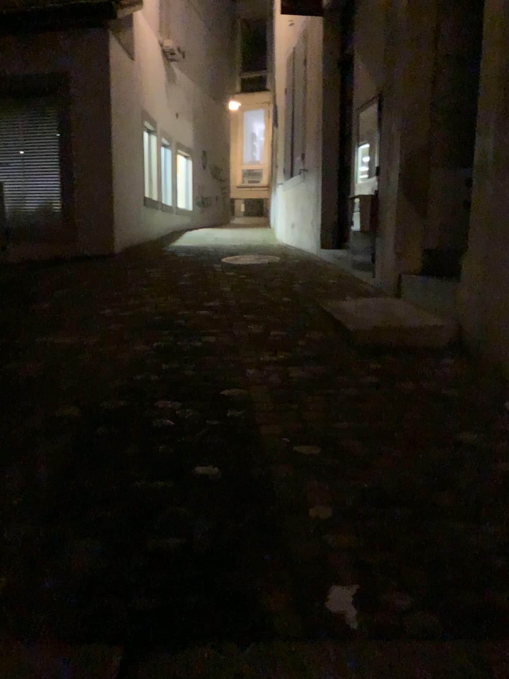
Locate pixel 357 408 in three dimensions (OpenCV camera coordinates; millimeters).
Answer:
(475, 348, 2576)

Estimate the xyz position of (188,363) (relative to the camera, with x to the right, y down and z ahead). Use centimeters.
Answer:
(-35, 17, 305)

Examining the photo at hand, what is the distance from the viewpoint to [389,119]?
4477mm

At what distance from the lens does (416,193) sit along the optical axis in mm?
4395

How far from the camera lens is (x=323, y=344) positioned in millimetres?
3350

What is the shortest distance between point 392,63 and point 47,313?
320 centimetres

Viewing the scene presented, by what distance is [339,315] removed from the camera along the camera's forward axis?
3.84 m

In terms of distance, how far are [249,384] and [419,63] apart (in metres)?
2.97

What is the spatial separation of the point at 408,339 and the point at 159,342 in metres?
1.45

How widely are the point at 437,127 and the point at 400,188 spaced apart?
20.0 inches

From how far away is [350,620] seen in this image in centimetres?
142

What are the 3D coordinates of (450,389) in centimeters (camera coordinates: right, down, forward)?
(96, 28, 274)

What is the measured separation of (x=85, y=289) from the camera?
15.3 feet

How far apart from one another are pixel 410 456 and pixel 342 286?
9.45 ft

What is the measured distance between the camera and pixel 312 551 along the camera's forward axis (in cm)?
166

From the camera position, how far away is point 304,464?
2.14 metres

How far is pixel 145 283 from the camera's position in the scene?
16.2ft

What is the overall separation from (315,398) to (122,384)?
36.7 inches
